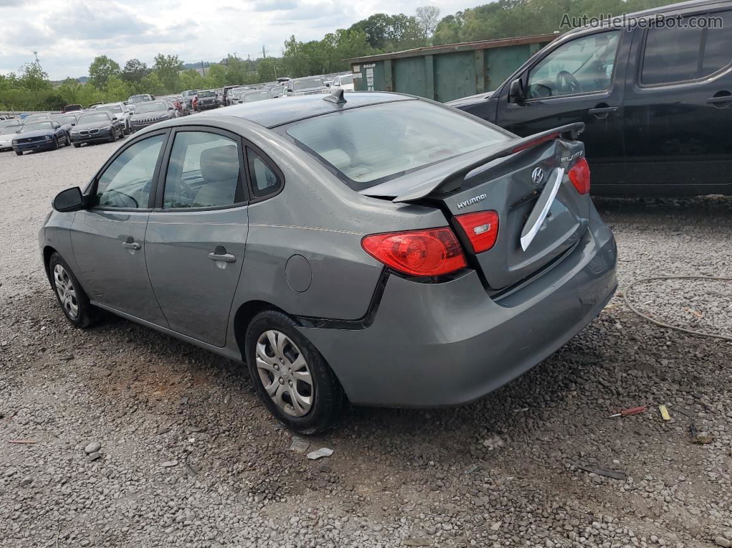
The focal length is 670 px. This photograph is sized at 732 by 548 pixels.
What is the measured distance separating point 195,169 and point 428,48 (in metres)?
8.22

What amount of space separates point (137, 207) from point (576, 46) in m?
4.47

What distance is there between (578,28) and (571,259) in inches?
167

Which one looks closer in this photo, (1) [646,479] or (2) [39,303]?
(1) [646,479]

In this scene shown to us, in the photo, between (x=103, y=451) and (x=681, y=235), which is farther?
(x=681, y=235)

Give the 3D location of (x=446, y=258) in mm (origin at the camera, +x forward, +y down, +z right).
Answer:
(2769, -63, 332)

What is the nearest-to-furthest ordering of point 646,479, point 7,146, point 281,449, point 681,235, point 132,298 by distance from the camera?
point 646,479 < point 281,449 < point 132,298 < point 681,235 < point 7,146

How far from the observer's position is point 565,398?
352 cm

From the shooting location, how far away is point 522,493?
286cm

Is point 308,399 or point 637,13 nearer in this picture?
point 308,399

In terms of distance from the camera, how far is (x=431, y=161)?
11.2 feet

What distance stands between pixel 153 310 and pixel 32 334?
186 cm

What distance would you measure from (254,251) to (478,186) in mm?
1147

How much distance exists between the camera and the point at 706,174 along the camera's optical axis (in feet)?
18.9

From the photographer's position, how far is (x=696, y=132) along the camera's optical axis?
572cm

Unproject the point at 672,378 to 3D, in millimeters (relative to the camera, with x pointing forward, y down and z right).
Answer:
(3580, 559, 1635)

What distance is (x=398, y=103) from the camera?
13.3ft

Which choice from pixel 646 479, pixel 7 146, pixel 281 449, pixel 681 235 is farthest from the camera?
pixel 7 146

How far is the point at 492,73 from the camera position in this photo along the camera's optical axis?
414 inches

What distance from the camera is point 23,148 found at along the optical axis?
2791 cm

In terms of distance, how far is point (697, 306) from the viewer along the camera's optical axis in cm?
441

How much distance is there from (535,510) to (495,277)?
3.21ft

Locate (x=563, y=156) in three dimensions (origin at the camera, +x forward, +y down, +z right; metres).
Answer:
(3.45, -0.61, 1.02)
